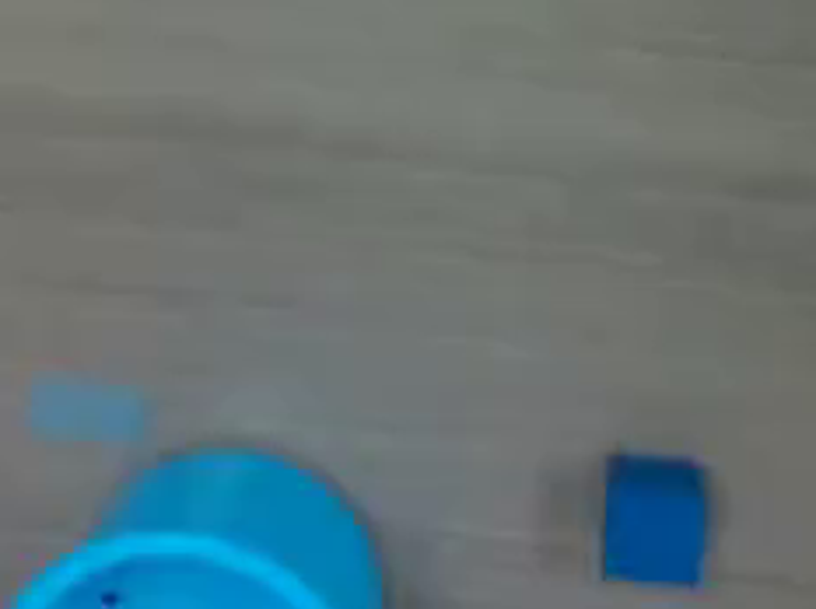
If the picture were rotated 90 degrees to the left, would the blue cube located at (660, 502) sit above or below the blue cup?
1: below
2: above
2
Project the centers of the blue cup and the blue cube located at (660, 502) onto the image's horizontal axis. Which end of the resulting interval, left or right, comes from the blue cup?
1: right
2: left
2
